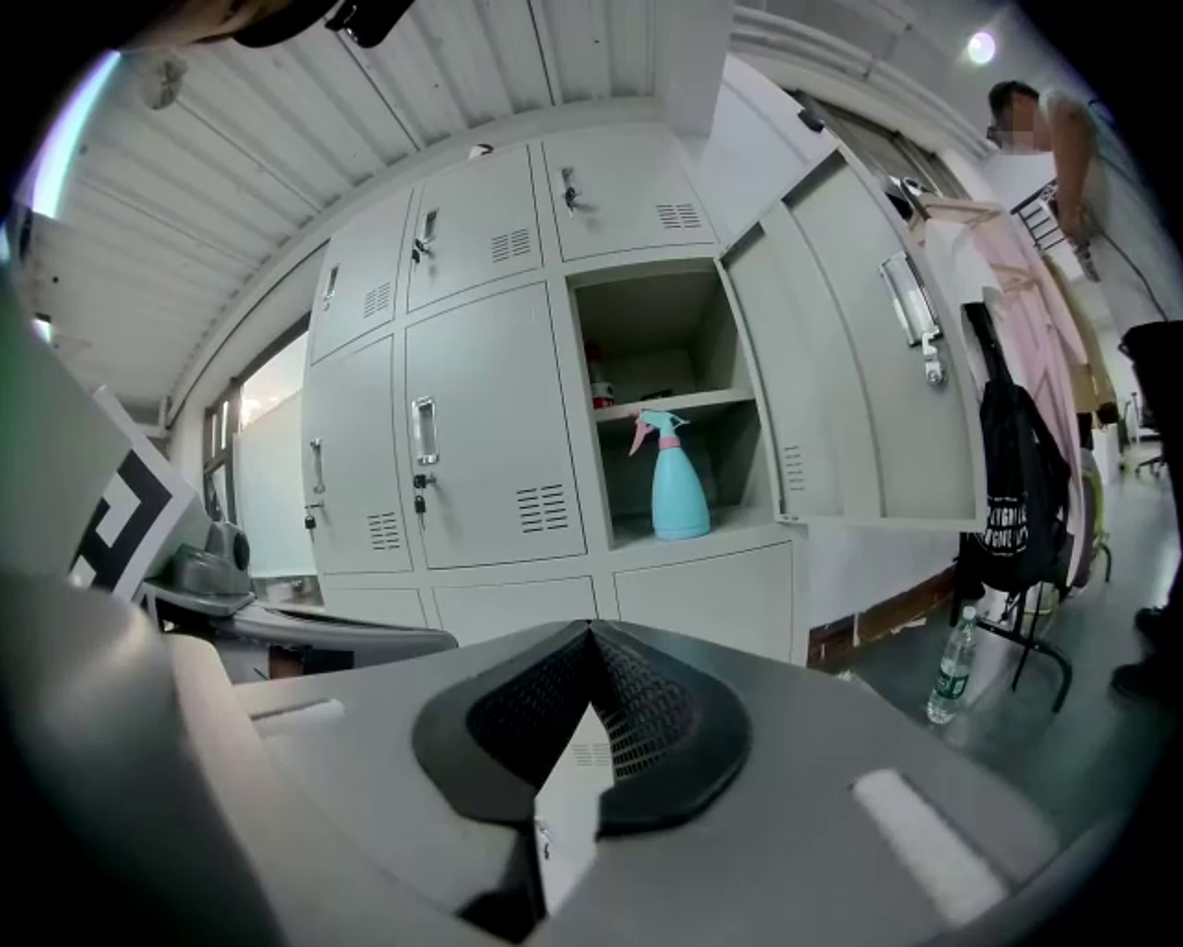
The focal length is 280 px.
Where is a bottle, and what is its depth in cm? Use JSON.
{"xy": [679, 504], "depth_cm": 37.1}
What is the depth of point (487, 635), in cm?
38.0
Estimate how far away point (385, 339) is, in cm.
40.4
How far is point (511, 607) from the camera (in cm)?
37.7
